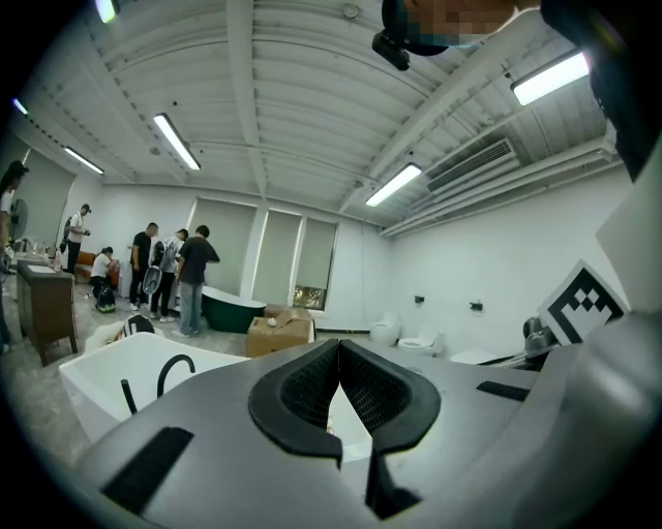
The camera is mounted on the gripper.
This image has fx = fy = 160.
Given 200 centimetres, is pixel <226, 259> nearer the camera than that? Reply YES or NO.
NO
Can you tell how far pixel <469, 274> is from the camera? [centimetres] Roughly is fine. Spell it out.
one hundred eighty-three centimetres
How much further from the camera does pixel <342, 310> appear to be than pixel <248, 261>? [centimetres] Roughly is fine. Spell it out.
forty-five centimetres
What distance separates pixel <322, 327> from the camera? [centimetres] Roughly is fine. Spell it out.
three hundred fifteen centimetres
Distance of pixel <240, 239> from the lens? [centimetres] Roughly is fine. Spell it out.
two hundred eighty-eight centimetres
